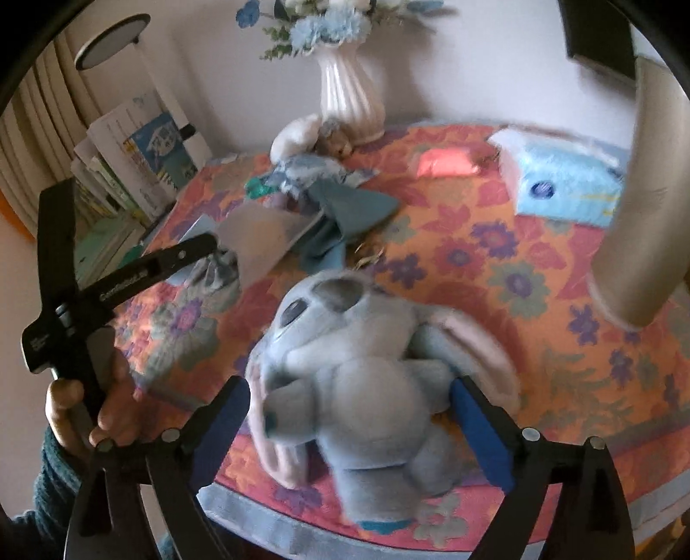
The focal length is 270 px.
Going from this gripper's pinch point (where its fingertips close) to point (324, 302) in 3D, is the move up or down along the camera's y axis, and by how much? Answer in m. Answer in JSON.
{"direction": "up", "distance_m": 0.037}

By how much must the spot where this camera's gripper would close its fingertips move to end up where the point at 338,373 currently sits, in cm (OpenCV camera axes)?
(-0.5, -1.0, -2.7)

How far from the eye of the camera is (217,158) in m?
0.490

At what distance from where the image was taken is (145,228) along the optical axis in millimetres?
448

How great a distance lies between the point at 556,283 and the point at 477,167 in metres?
0.138

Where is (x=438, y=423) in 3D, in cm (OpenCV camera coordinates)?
(4.6, 6.0, 11.9)

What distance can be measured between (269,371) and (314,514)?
8.1cm

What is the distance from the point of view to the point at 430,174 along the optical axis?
23.4 centimetres

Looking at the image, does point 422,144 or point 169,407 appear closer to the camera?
point 169,407

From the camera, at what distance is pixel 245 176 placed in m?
0.386

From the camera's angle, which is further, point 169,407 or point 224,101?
point 224,101

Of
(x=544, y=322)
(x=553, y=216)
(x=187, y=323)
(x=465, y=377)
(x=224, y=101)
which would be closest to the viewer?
(x=465, y=377)

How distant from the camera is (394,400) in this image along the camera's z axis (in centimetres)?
9.2

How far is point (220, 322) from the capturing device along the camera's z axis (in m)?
0.204

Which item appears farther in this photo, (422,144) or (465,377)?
(422,144)

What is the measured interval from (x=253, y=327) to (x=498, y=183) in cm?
26.3

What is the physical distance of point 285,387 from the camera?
10.5cm

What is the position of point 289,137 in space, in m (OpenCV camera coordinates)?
(-0.065, -0.187, 0.249)

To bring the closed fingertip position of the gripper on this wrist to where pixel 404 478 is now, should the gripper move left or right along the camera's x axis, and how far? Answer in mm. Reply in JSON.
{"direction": "right", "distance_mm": 21}

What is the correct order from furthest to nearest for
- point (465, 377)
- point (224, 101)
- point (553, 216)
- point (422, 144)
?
point (224, 101), point (422, 144), point (553, 216), point (465, 377)

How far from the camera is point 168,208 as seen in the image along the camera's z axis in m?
0.474

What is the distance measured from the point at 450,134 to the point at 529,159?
205 mm

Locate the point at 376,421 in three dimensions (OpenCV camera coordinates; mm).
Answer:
(10, 41, 88)

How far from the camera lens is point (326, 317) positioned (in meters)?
0.117

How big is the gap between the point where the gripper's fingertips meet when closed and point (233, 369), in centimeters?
9.4

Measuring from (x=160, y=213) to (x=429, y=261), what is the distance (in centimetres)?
58.2

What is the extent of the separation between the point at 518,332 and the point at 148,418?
0.285 metres
